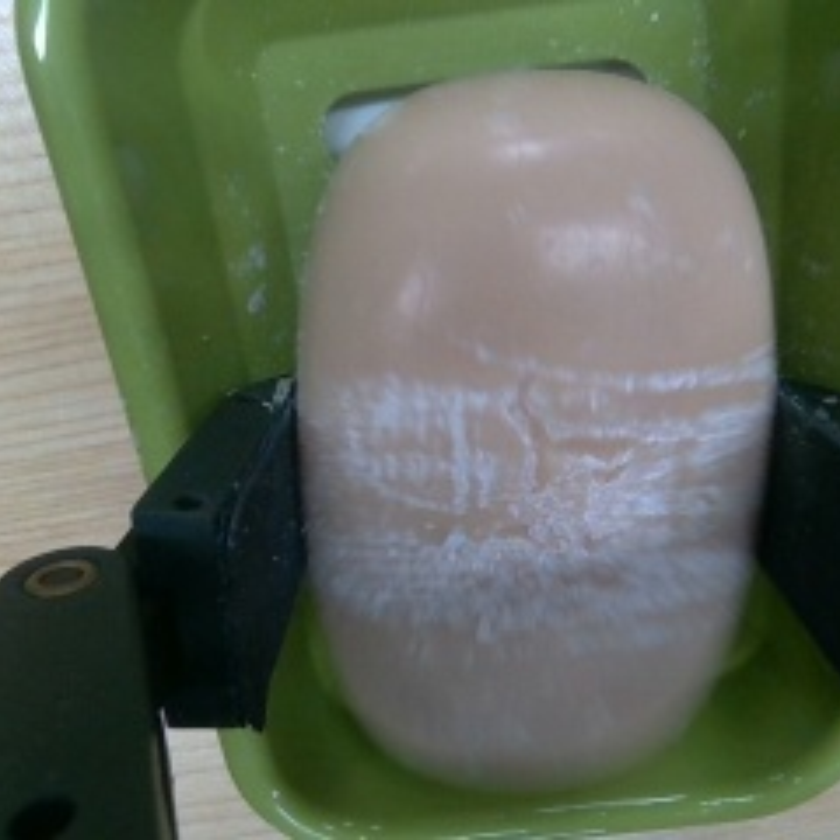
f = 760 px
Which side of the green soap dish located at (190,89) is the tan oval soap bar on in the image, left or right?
right
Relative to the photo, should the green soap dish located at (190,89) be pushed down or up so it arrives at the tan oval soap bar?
down
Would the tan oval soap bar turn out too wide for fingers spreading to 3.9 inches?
no
